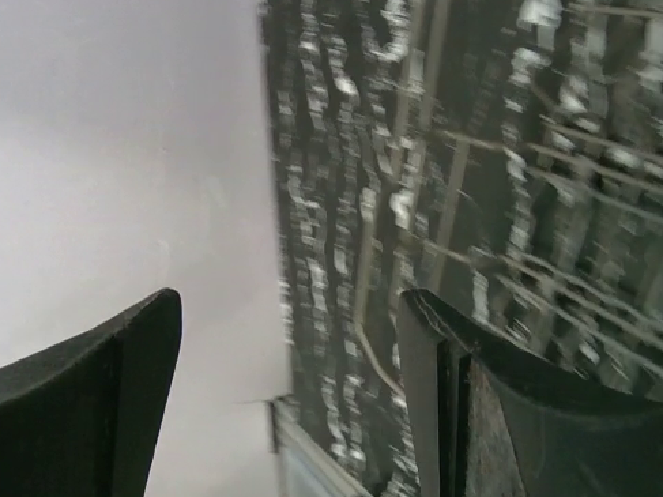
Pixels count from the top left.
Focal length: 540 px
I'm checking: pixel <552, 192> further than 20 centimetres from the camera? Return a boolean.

True

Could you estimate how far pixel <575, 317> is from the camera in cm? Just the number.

35.8

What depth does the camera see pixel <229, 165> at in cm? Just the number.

69.3

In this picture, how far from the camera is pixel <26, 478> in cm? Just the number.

7.2

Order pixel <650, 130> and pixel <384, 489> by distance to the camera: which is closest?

pixel <650, 130>

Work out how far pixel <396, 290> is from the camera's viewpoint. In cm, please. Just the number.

51.8

